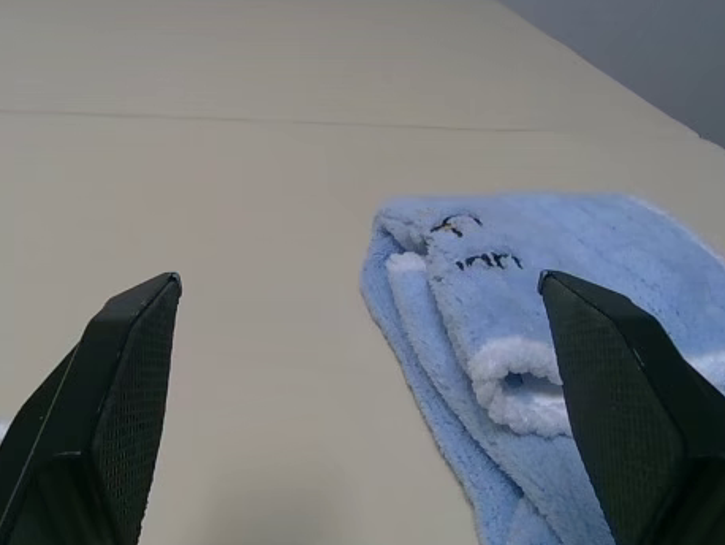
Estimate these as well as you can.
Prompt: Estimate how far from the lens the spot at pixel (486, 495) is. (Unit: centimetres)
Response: 19.1 cm

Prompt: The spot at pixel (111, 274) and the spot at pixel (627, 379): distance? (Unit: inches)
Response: 8.8 in

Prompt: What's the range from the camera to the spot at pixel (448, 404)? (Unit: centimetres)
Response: 21.8 cm

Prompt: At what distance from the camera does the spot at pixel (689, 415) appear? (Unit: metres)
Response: 0.086 m

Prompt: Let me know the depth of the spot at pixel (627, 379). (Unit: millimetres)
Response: 97 mm

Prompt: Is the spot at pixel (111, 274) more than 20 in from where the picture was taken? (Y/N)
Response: N

